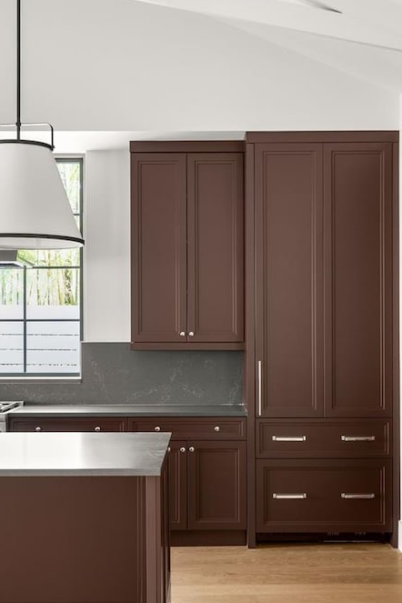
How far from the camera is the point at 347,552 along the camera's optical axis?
494cm

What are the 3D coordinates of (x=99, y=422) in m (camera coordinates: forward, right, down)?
(5.07, -0.67, 0.80)

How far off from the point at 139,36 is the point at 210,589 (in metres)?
3.51

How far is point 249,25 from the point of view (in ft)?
16.6

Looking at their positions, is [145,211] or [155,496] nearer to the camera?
[155,496]

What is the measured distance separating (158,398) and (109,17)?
269 cm

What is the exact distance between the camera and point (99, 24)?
515 centimetres

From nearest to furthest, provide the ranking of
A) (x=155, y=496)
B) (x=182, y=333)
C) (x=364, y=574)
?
(x=155, y=496)
(x=364, y=574)
(x=182, y=333)

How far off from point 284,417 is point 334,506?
664 mm

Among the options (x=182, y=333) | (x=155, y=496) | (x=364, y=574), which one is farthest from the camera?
(x=182, y=333)

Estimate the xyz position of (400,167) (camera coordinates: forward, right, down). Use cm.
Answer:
(510, 131, -88)

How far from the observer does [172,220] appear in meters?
5.29

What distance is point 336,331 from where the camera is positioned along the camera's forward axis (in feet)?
16.8

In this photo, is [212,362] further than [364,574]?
Yes

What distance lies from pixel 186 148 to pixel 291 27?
1355 mm

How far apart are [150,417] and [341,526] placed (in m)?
1.45

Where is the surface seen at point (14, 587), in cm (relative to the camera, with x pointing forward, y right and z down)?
(340, -83, 128)

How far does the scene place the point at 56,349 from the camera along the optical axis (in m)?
5.95

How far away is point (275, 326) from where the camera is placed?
5.13 m

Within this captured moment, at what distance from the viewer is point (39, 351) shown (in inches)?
234

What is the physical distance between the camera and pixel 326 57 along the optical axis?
5.08 meters

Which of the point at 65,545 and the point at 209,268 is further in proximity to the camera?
the point at 209,268

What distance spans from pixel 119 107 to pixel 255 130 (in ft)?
2.99
